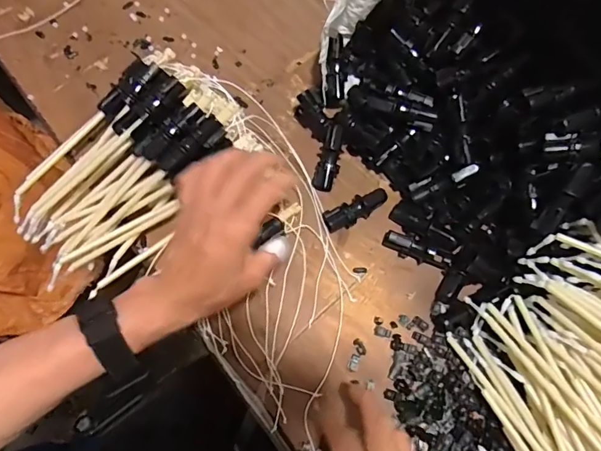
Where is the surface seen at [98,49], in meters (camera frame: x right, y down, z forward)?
(-0.235, -0.204, 0.512)

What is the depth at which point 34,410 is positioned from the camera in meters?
0.291

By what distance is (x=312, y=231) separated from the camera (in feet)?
1.463

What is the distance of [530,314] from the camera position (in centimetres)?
39.1

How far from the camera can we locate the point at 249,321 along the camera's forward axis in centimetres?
41.3

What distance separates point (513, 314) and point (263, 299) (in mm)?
226

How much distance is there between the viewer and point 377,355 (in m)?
0.409

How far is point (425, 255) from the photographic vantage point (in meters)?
0.427

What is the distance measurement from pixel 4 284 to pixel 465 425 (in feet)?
2.020

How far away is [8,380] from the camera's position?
280 mm

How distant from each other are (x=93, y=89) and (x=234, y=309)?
296 mm

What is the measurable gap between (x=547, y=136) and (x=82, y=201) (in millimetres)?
425

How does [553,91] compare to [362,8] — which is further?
[362,8]

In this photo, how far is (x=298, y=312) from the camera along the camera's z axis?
0.418m

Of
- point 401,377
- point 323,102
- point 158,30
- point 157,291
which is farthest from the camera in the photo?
point 158,30

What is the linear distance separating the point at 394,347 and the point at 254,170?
209 mm

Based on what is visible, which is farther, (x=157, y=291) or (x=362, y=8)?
(x=362, y=8)

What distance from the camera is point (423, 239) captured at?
0.438 metres

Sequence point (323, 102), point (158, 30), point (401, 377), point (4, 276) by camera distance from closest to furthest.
1. point (401, 377)
2. point (323, 102)
3. point (158, 30)
4. point (4, 276)

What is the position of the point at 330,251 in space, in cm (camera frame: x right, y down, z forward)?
(3.0, 2.6, 44.0)

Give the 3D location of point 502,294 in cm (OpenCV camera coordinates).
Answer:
(18.4, 6.3, 40.3)

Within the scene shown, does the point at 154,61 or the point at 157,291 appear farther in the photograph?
the point at 154,61

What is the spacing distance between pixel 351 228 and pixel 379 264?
46 millimetres
